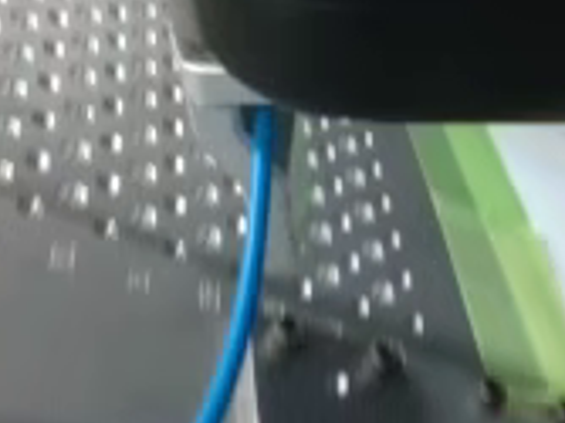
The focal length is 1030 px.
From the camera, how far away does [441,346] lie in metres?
0.317

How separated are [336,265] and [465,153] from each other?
130mm

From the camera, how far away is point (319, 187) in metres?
0.355

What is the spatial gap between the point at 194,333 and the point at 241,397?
22 millimetres

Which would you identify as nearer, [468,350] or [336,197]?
[468,350]

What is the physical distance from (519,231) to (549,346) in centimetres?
6.7

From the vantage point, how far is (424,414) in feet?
0.945

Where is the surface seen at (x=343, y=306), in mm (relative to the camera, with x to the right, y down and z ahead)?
(18, 29, 310)

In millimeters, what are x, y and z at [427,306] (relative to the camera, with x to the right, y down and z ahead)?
(47, 31, 331)

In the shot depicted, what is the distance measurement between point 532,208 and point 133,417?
23.7 centimetres

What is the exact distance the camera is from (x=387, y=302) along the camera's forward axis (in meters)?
0.321

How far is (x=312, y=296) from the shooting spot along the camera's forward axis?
307mm

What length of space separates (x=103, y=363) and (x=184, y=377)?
20 mm

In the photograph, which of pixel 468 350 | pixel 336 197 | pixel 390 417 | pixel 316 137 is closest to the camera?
pixel 390 417

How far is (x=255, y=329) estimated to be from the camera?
10.93 inches

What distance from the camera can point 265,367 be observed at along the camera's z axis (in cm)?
26.8

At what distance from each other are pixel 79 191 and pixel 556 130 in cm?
29.6

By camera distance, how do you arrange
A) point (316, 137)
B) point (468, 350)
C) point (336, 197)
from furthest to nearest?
point (316, 137), point (336, 197), point (468, 350)

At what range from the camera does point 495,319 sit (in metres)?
0.345

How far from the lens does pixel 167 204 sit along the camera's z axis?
0.309m

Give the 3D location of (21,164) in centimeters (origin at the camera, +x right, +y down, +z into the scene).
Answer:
(-7.0, -1.3, 29.1)
